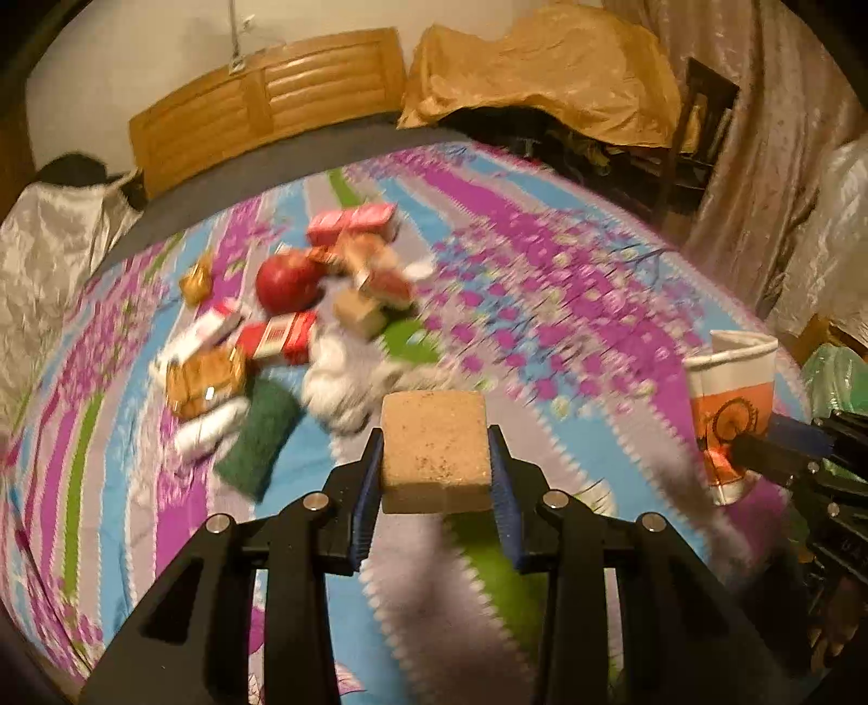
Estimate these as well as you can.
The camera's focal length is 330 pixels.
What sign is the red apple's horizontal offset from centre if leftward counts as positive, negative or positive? positive
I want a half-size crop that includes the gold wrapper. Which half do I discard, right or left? right
